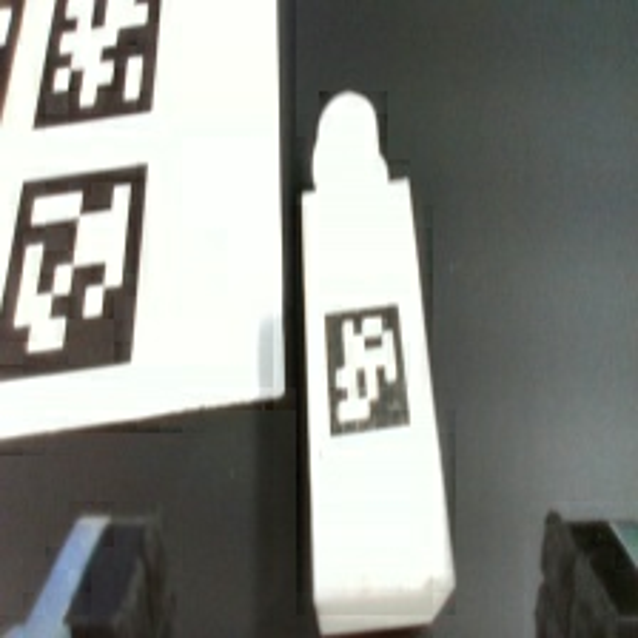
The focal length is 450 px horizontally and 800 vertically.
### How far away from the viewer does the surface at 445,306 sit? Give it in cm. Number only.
15.1

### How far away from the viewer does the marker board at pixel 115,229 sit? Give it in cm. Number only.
16.4

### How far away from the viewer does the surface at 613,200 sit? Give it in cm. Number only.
16.1

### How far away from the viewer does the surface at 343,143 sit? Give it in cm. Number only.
14.3

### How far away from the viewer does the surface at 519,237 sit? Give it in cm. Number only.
15.8

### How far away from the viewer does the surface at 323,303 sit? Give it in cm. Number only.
11.9

